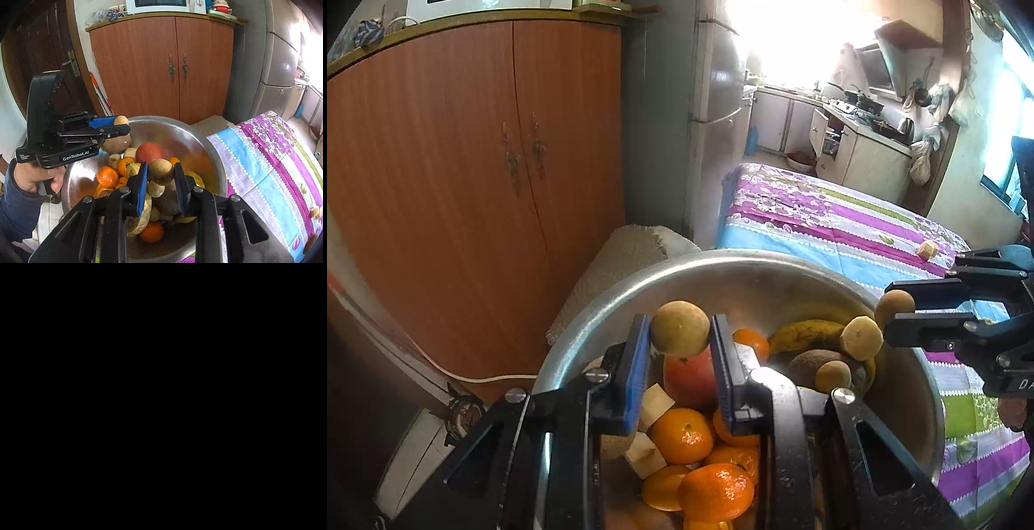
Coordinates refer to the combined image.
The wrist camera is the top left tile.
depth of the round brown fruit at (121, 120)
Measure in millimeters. 192 mm
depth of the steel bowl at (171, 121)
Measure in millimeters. 269 mm
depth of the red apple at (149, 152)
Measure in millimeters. 239 mm
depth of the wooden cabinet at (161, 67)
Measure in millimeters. 578 mm
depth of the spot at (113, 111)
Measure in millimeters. 679 mm
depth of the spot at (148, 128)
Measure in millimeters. 286 mm
